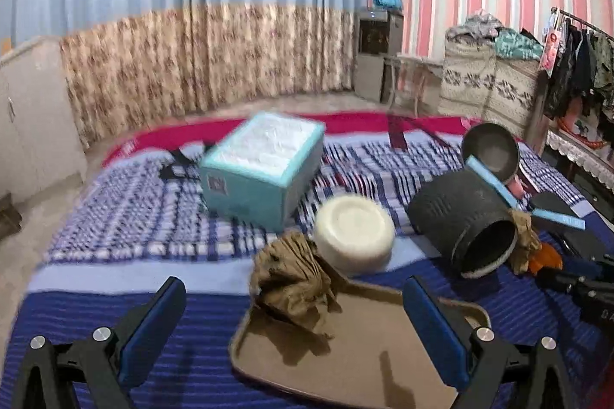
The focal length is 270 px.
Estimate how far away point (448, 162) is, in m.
0.285
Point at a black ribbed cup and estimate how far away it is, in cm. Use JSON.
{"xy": [465, 224], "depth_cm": 14.8}
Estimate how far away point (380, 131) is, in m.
0.329
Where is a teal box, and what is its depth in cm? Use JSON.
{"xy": [263, 170], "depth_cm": 18.0}
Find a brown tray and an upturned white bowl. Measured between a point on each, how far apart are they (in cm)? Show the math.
Brown tray: pixel (361, 361), depth ≈ 11.9 cm
Upturned white bowl: pixel (355, 234), depth ≈ 17.2 cm
Offset across the image ≈ 6.3 cm
Depth offset = 17.2 - 11.9 = 5.3 cm
Distance = √(offset across the image² + depth offset²) = √(6.3² + 5.3²) = 8.2 cm
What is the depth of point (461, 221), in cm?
15.2
